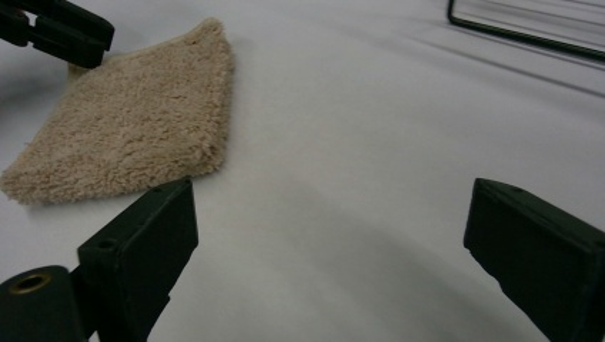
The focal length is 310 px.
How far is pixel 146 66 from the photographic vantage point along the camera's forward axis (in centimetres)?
22.4

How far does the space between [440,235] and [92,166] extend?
186 mm

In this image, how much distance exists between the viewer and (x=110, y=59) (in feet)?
0.79

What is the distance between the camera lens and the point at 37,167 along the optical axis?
176 mm

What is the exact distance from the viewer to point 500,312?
0.11 meters

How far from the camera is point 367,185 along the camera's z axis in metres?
0.15

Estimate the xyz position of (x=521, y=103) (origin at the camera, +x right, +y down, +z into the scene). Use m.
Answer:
(0.116, -0.036, 0.162)

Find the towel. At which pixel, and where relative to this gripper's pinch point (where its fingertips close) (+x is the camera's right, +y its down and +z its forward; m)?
[136,134], offset (-0.107, -0.028, 0.071)

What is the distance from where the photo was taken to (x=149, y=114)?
7.50 inches

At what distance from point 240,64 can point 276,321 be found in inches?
6.94

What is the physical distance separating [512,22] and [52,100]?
34.8 centimetres

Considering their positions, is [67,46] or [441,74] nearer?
[441,74]

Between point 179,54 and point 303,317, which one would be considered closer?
point 303,317

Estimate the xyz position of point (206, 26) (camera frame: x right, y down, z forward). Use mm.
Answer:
(-70, -106, 226)

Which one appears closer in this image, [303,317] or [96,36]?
[303,317]

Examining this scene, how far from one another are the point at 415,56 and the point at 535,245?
0.517 feet

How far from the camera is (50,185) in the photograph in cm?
17.3

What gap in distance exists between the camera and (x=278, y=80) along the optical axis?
21.0 cm
